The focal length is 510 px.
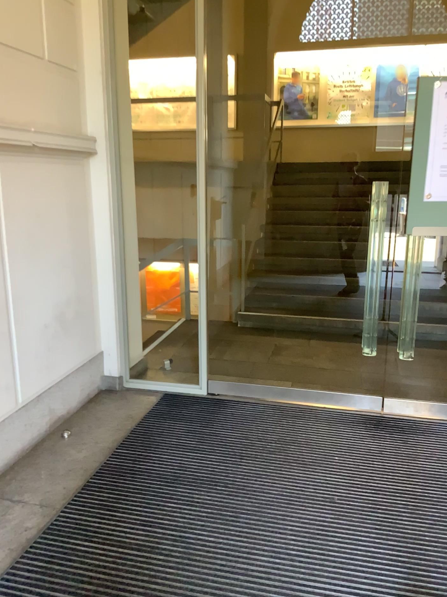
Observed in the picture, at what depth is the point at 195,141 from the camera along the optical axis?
3.38 m

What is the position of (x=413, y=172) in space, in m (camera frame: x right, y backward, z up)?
(0.50, -1.34, 0.33)

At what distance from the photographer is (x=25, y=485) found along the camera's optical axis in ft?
8.73

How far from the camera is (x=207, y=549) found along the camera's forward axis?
2204 millimetres

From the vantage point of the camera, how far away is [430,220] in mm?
1357

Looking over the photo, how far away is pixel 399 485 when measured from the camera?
267cm

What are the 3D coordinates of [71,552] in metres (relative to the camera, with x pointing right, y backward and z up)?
(-0.65, -2.19, -1.07)

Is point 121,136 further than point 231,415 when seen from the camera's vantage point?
Yes

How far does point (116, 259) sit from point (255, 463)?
177 centimetres

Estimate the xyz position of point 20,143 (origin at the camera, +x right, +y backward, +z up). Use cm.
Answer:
(-108, -272, 82)

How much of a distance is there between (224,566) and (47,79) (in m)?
2.72

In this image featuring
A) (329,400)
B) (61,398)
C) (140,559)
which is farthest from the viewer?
(329,400)

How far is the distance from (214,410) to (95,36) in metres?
2.60

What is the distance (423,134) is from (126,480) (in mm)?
2193

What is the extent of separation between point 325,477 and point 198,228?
1.76 meters

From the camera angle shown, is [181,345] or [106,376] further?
[181,345]

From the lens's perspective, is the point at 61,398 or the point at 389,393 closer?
the point at 61,398

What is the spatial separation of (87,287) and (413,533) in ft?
8.25

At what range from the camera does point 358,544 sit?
7.34 feet

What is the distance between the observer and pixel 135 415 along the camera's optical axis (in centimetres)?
344

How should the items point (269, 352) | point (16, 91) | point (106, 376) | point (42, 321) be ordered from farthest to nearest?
point (269, 352)
point (106, 376)
point (42, 321)
point (16, 91)

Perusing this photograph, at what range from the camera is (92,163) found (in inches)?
140

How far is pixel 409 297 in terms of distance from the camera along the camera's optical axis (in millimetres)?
3283
